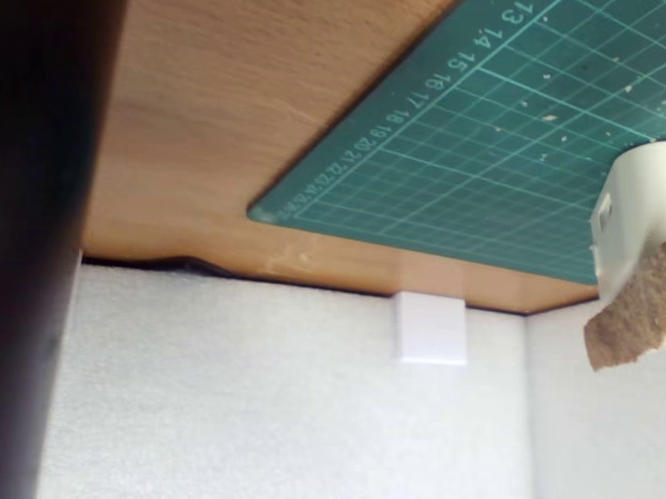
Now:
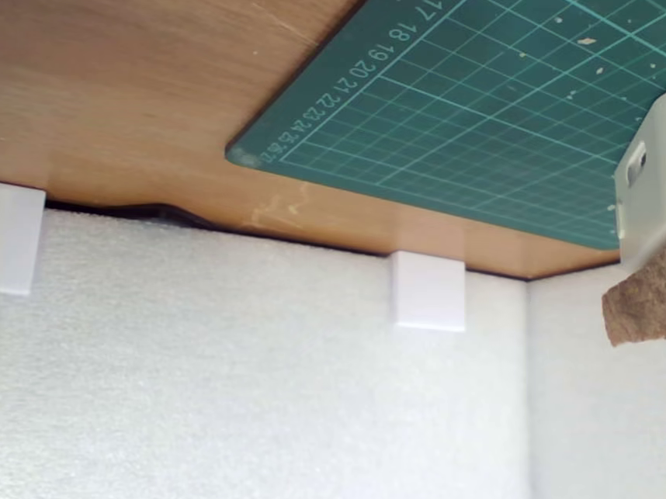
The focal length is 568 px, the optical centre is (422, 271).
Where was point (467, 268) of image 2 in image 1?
[467, 305]
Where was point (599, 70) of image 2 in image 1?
[564, 138]
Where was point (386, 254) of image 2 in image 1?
[391, 295]
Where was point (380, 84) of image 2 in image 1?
[380, 155]
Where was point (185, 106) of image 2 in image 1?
[213, 175]
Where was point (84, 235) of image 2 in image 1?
[116, 286]
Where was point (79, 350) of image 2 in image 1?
[112, 391]
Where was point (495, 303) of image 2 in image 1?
[494, 336]
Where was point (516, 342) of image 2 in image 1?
[516, 373]
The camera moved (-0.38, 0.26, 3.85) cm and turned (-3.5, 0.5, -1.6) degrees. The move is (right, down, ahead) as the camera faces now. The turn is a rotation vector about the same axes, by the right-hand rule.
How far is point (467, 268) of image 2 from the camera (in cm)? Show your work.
Match in image 1: (467, 305)
Lens distortion: small
Without the rotation = (467, 305) rotated by (3.5, -0.5, 1.6) degrees = (461, 271)
Shift in x = 461 − 467 = -6 px, too small to triangulate
Depth by eye ≈ 57.7 cm
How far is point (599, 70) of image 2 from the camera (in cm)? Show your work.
Match in image 1: (564, 138)
Lens distortion: small
Without the rotation = (564, 138) rotated by (3.5, -0.5, 1.6) degrees = (565, 105)
Shift in y = 105 − 70 = 35 px
Pixels from centre = 105 − 271 = -166 px
Depth = (focal length × move down − pixels from centre × move ahead) / shift = (568 × 0.26 − (-166) × 3.85) / 35 = (147.68 − (-639.1)) / 35 = 786.78 / 35 = 22.5 cm
